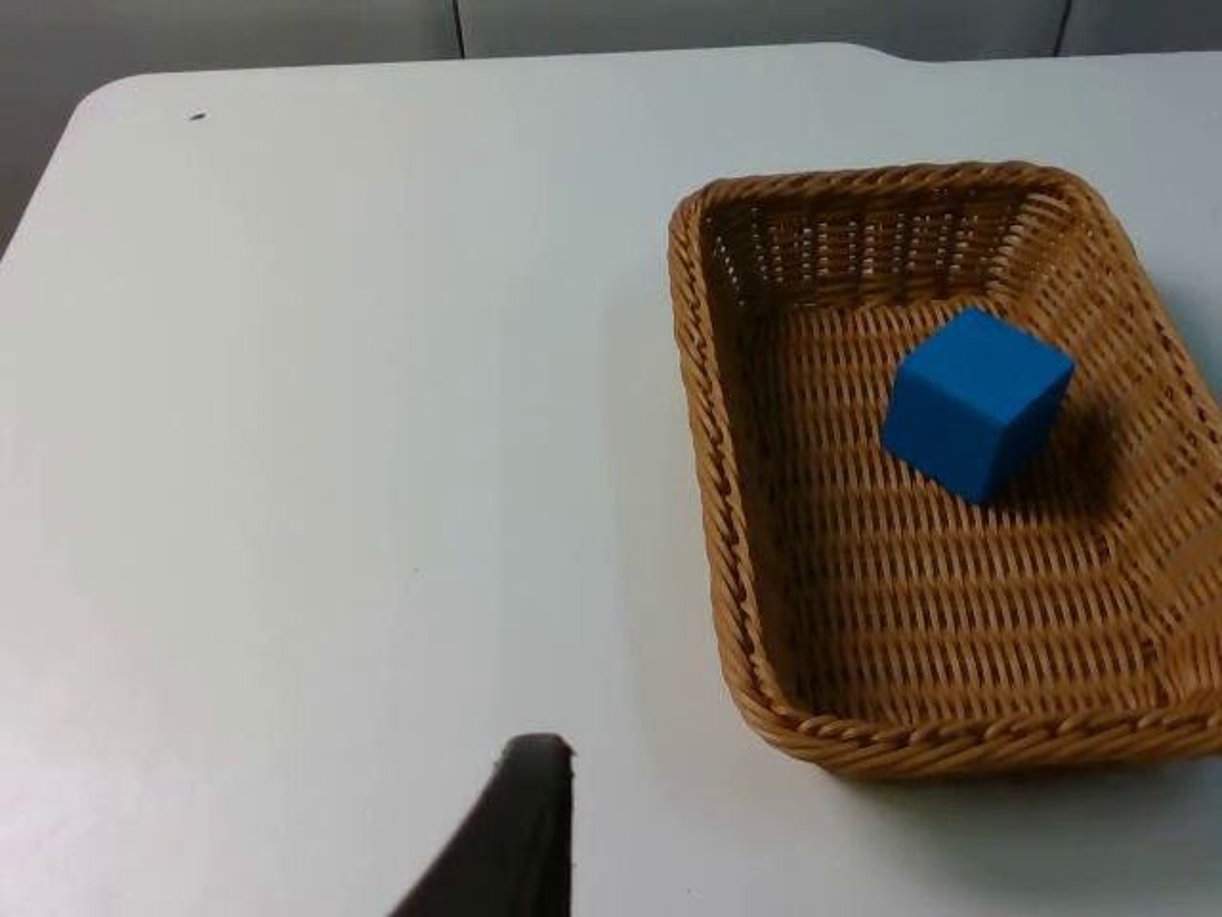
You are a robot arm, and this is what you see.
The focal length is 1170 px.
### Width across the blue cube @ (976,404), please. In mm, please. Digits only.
68

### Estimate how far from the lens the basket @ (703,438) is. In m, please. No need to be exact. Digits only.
0.45

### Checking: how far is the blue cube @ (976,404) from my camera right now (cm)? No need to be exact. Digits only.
45

